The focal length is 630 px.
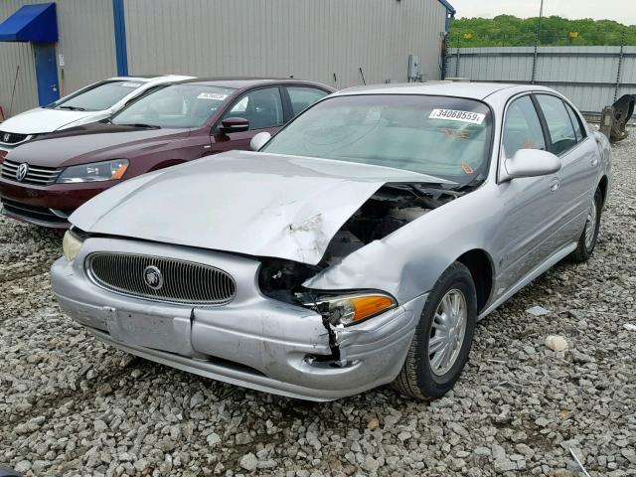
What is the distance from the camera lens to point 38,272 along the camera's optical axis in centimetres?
505

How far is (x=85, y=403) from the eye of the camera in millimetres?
3076

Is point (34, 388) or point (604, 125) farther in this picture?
point (604, 125)

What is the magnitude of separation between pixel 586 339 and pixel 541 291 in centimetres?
86

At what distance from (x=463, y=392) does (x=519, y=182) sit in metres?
1.25

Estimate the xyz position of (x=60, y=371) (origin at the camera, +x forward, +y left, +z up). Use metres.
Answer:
(3.40, 1.40, -0.72)

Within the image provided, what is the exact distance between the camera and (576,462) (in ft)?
8.68

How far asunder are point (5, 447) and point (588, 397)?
2.76m

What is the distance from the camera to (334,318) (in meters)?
2.45

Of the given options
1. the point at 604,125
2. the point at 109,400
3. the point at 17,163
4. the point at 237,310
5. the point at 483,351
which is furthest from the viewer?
the point at 604,125

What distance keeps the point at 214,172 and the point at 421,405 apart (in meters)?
1.61

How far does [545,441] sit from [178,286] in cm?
176

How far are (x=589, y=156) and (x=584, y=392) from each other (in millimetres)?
2190

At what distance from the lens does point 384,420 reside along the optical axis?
2936 millimetres

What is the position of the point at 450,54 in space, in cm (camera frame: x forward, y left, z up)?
(2312, -488, 678)

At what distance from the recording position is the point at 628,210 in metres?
7.52

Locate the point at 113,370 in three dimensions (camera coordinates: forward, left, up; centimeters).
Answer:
(339, 110, -71)

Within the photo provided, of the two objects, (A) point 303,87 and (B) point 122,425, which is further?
(A) point 303,87

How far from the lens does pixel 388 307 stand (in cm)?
255

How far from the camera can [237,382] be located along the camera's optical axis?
2.63 meters

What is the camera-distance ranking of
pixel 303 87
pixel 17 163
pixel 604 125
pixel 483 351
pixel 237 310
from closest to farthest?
pixel 237 310 < pixel 483 351 < pixel 17 163 < pixel 303 87 < pixel 604 125

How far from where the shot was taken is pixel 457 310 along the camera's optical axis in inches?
122

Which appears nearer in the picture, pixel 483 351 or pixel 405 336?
pixel 405 336
